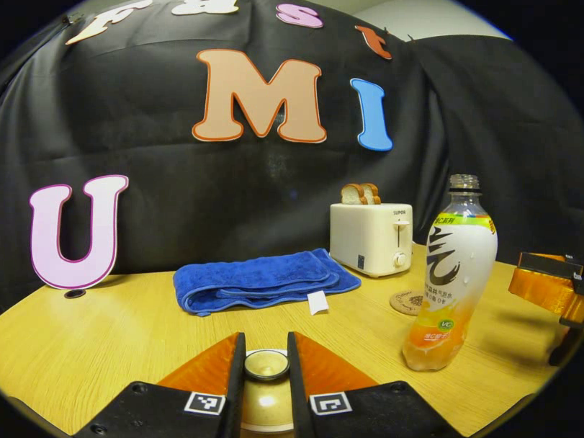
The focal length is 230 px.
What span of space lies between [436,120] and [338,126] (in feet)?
2.784

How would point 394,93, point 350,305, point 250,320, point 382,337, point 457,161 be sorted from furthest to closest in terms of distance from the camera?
point 457,161 > point 394,93 > point 350,305 > point 250,320 > point 382,337

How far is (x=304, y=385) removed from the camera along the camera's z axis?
73mm

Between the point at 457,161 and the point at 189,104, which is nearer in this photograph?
the point at 189,104

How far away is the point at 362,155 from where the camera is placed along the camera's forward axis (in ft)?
2.530

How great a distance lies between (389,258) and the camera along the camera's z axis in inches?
18.66

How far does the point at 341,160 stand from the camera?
2.383 ft

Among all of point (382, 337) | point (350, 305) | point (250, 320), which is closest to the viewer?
point (382, 337)

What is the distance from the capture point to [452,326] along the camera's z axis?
0.140 metres

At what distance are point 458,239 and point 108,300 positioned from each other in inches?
22.14

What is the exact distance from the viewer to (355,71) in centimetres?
74.2

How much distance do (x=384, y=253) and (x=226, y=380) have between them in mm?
460

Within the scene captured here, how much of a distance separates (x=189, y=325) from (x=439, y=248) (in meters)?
0.340

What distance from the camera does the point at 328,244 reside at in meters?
0.734

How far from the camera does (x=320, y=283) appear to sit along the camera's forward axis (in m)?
0.434

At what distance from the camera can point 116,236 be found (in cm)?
43.9

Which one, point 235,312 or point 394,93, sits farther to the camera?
point 394,93

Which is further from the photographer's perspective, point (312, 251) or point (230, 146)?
point (312, 251)

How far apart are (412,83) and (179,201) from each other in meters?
1.338

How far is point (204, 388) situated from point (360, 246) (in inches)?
19.87

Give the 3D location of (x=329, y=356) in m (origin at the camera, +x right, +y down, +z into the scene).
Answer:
(0.022, 0.084, 0.104)

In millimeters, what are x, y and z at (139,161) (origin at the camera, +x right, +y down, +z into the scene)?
(-390, -178, 487)

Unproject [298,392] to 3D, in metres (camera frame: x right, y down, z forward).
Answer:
(0.005, 0.078, 0.068)
